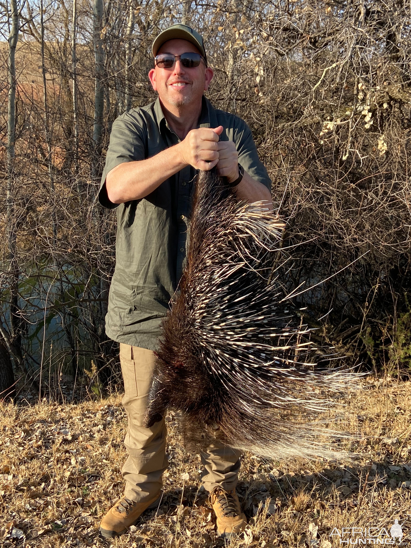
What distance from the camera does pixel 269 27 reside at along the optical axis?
18.3 ft

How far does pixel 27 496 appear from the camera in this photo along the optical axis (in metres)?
3.42

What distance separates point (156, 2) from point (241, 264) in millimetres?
6133

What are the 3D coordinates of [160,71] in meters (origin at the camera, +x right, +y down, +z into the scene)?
(-0.27, -1.21, 2.62)

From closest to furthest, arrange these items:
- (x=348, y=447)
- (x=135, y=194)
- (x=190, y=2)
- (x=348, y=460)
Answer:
(x=135, y=194) → (x=348, y=460) → (x=348, y=447) → (x=190, y=2)

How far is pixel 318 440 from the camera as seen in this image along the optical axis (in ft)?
9.11

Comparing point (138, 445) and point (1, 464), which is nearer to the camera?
point (138, 445)

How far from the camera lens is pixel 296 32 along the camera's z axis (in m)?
5.48

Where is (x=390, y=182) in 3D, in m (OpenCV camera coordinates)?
(2.28, -1.12, 5.41)

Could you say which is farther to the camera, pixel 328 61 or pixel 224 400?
pixel 328 61

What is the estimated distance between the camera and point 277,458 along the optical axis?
8.19ft

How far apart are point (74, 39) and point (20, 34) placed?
185 cm

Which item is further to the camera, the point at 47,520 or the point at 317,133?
the point at 317,133

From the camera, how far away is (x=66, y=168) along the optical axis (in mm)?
6098

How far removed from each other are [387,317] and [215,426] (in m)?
4.77

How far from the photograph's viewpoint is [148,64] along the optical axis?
6.26 m

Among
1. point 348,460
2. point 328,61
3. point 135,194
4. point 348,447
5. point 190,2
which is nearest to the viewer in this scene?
point 135,194

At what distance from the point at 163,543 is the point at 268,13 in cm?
587

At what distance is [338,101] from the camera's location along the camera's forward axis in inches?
210

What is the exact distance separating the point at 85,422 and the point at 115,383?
1699 millimetres

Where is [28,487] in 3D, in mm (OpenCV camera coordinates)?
(-1428, 1723, 3547)

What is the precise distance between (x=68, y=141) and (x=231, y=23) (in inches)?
111

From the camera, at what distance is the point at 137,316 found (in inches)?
108
